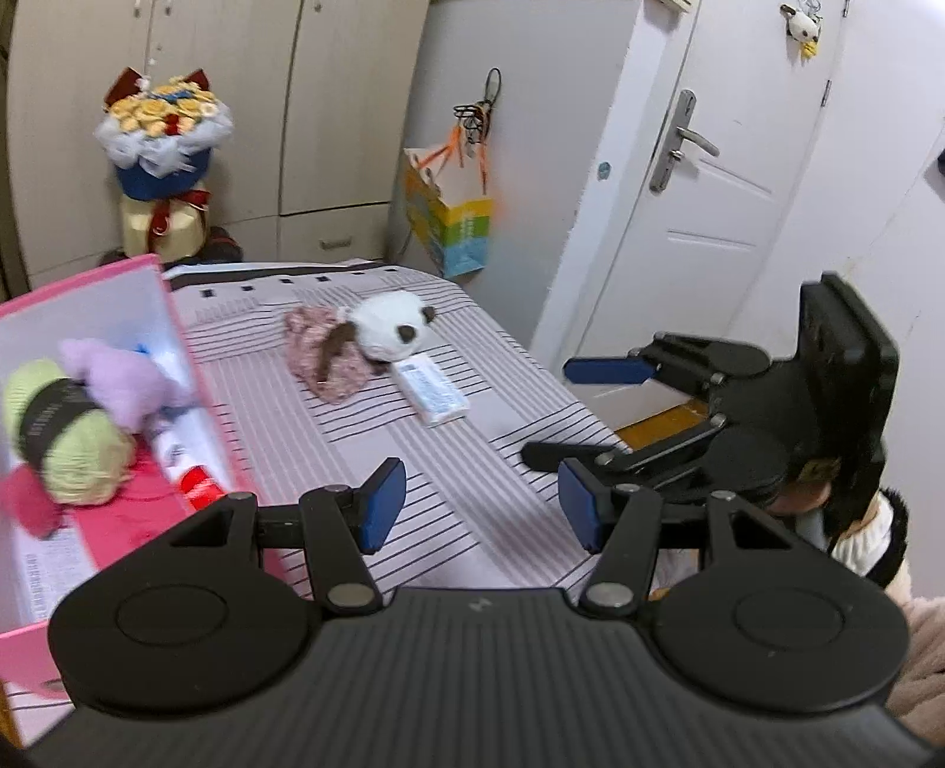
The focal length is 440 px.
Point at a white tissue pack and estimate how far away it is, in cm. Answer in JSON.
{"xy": [432, 390], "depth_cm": 40.2}
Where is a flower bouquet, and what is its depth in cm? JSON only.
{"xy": [163, 148], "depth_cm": 51.7}
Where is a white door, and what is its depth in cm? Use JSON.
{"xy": [697, 195], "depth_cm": 86.4}
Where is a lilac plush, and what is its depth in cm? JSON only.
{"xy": [127, 378], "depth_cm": 23.0}
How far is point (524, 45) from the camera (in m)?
0.72
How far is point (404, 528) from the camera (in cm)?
30.4
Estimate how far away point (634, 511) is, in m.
0.09
